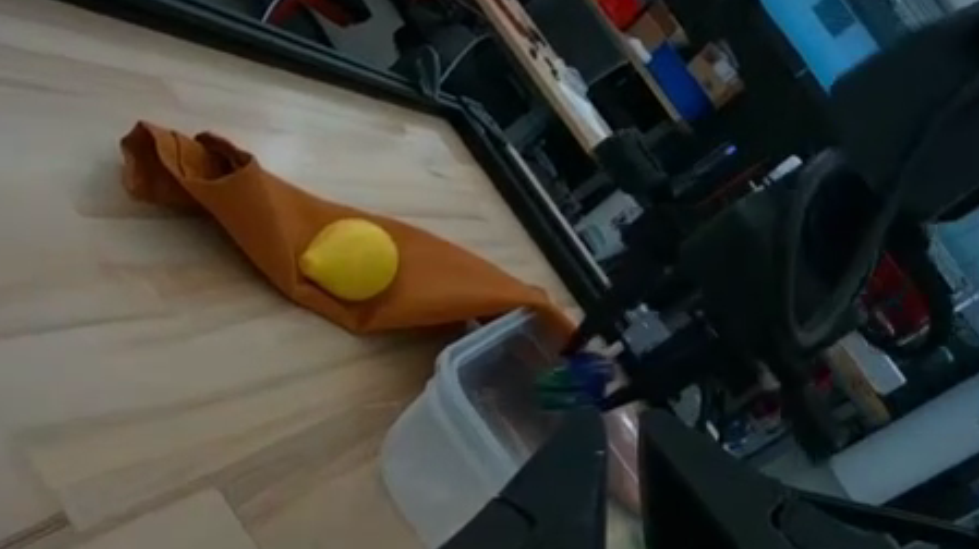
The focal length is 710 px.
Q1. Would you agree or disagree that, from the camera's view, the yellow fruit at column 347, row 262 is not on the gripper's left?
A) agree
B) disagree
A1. B

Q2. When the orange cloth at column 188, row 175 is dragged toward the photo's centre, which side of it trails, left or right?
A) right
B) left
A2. B

